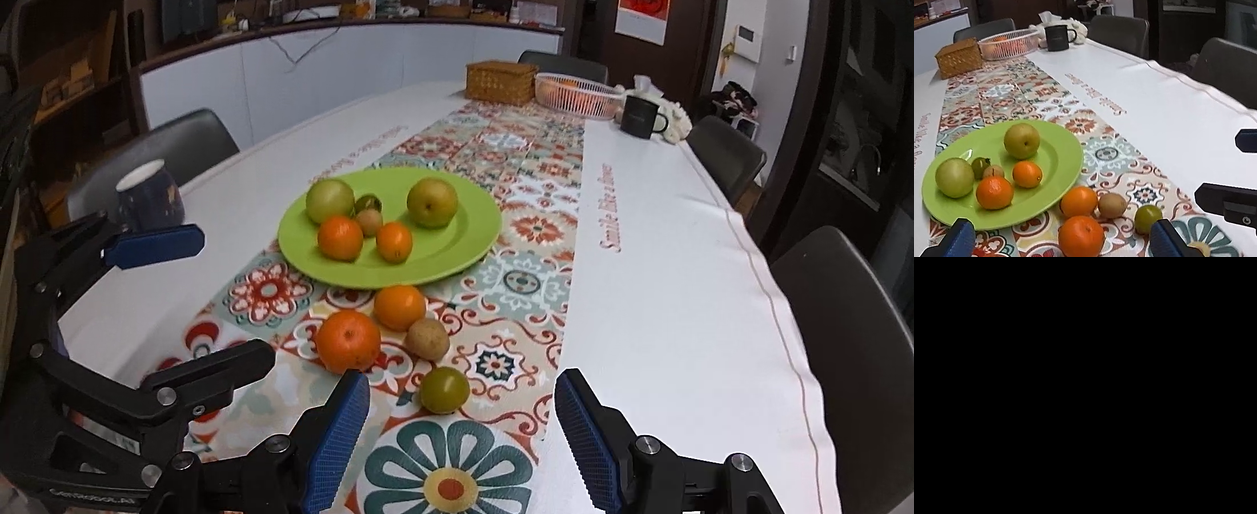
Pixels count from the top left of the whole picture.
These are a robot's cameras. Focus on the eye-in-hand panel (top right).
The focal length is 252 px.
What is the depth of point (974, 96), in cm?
59.9
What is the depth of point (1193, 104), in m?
0.436
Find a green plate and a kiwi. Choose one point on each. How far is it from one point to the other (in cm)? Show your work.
Green plate: pixel (1060, 162), depth ≈ 31.7 cm
Kiwi: pixel (1112, 204), depth ≈ 23.8 cm
Difference in the image plane ≈ 6.4 cm
Depth difference = 31.7 − 23.8 = 7.9 cm
Total distance = √(difference in the image plane² + depth difference²) = √(6.4² + 7.9²) = 10.2 cm
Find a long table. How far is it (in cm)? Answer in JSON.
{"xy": [1167, 104], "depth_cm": 44.3}
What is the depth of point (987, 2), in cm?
194.6
